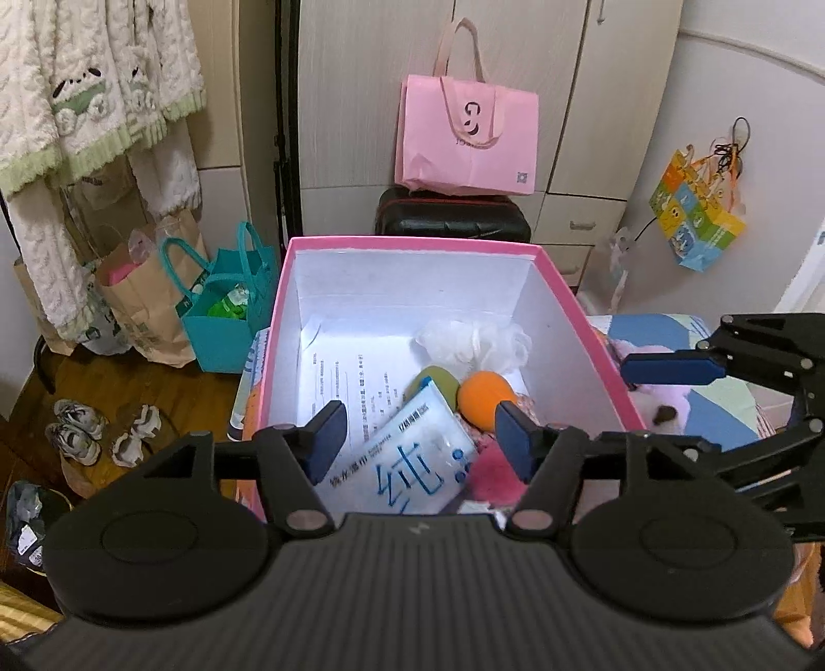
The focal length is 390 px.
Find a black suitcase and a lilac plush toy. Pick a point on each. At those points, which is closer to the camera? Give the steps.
Black suitcase: pixel (422, 213), depth ≈ 83.5 cm
Lilac plush toy: pixel (663, 406), depth ≈ 24.3 cm
Depths: 24.3 < 83.5
Closer to the camera: lilac plush toy
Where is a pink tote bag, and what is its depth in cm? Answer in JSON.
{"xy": [468, 138], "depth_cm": 79.0}
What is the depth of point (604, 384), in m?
0.224
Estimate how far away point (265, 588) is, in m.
0.039
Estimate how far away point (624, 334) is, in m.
0.411
